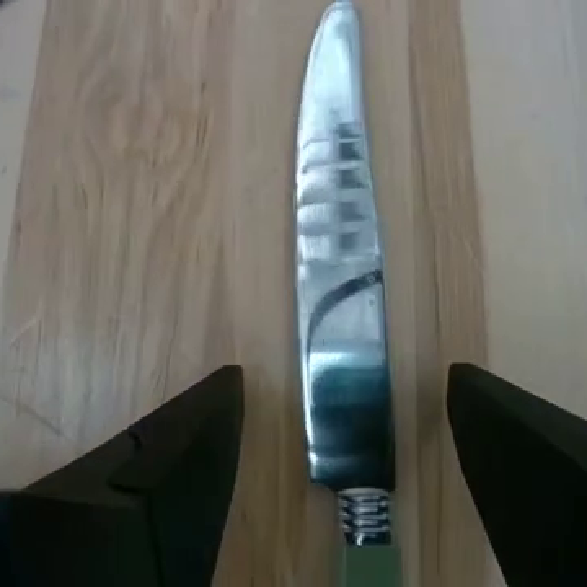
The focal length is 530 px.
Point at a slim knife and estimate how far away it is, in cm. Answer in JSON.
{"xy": [343, 245], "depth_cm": 11.4}
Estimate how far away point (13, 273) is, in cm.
11.4
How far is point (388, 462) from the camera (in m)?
0.107
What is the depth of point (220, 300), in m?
0.117
